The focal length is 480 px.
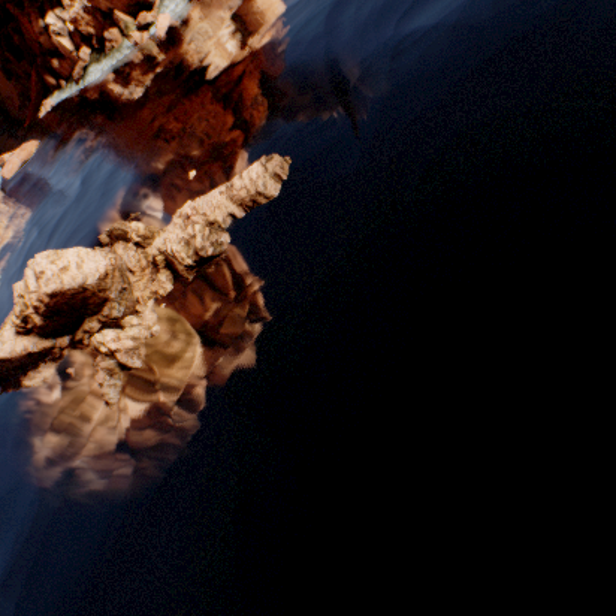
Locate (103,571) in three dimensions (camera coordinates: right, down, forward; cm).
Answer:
(-461, 607, 1249)

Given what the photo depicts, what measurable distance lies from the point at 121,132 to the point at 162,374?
75.9ft

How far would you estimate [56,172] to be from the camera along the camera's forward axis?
37.7m

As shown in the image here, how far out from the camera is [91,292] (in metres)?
18.9

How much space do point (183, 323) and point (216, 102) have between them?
45.2 feet

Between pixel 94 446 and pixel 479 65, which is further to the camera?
pixel 94 446

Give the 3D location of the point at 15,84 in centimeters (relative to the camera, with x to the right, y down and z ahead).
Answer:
(-3980, -3138, 6994)

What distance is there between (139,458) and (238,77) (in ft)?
61.4

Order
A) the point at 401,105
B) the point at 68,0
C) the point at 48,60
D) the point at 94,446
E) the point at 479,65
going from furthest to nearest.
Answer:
the point at 48,60
the point at 68,0
the point at 94,446
the point at 401,105
the point at 479,65

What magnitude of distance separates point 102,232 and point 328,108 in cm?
1373

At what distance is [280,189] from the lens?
15.9 metres

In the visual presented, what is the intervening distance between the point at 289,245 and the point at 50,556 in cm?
1030

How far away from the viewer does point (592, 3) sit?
10.6 metres

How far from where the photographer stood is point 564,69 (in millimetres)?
10231

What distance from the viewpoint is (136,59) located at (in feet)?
138

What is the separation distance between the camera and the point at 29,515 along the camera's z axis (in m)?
15.9

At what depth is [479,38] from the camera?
12.8 meters

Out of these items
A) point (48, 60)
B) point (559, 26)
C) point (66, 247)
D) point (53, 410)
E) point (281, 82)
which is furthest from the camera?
point (48, 60)

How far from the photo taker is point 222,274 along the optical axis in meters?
15.6

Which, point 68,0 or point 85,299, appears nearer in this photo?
point 85,299

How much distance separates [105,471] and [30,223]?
25608 mm

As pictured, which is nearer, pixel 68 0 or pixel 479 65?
pixel 479 65

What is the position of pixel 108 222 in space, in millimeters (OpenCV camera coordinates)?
(-9626, -4398, 24908)
